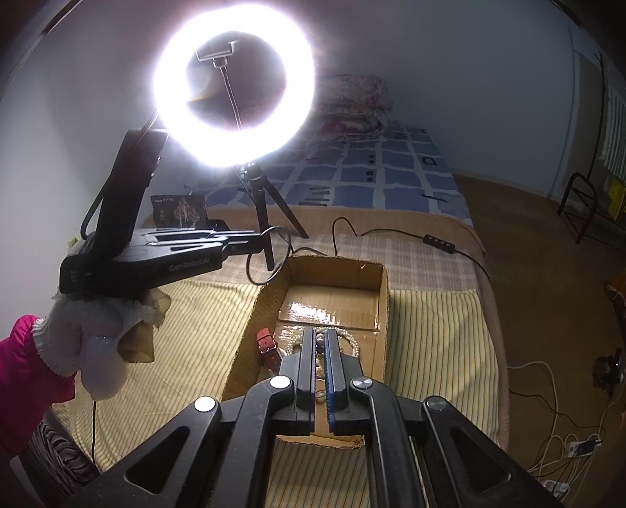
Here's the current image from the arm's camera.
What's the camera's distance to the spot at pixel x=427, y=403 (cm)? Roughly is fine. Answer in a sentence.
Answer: The spot at pixel x=427, y=403 lies at roughly 6 cm from the camera.
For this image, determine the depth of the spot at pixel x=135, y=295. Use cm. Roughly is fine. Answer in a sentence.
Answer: Seen from the camera, the spot at pixel x=135, y=295 lies at a depth of 13 cm.
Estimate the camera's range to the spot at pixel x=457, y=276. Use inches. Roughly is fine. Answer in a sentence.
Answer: The camera sees the spot at pixel x=457, y=276 at a depth of 16 in.
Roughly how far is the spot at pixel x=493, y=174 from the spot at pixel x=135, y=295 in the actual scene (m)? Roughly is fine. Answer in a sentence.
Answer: Measured in 3D, the distance from the spot at pixel x=493, y=174 to the spot at pixel x=135, y=295 is 1.95 m.
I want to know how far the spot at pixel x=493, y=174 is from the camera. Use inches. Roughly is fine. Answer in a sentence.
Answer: The range from the camera to the spot at pixel x=493, y=174 is 50 in.
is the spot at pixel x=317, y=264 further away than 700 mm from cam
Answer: no
